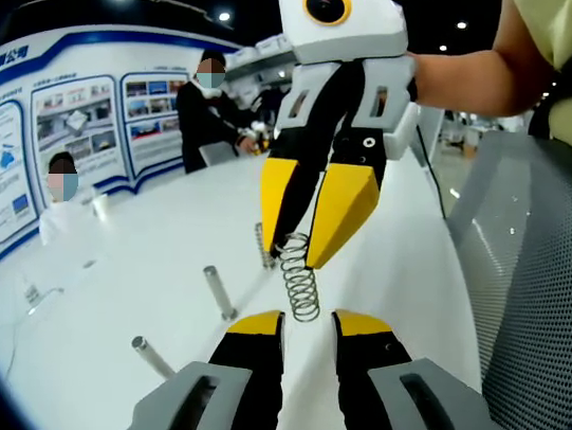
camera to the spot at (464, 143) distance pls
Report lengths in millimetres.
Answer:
Maybe 3205 mm.
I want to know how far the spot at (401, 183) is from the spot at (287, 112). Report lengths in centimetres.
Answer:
They're about 45.9 cm apart.
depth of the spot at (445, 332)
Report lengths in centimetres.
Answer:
Roughly 13.0 cm.
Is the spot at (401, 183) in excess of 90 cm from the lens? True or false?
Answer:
False
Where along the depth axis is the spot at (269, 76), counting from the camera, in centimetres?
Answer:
It's 308.8 cm away.
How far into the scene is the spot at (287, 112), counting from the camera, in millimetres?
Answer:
Approximately 125 mm.
